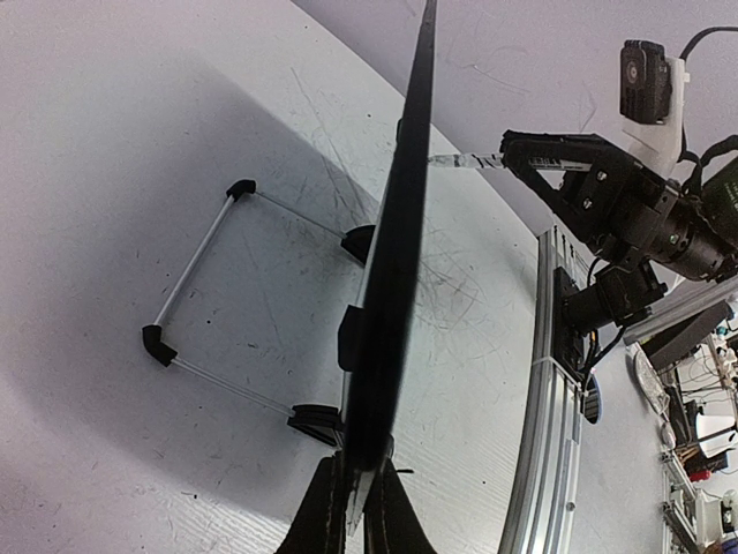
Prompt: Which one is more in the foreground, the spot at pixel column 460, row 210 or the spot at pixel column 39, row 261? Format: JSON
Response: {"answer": "spot at pixel column 39, row 261"}

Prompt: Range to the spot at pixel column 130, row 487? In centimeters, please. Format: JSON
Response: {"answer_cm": 15.7}

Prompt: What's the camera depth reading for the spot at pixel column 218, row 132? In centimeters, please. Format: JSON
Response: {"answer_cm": 31.1}

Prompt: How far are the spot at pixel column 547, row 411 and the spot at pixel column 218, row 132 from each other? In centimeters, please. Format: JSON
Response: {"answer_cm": 44.2}

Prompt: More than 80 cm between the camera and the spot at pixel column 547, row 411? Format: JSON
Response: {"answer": false}

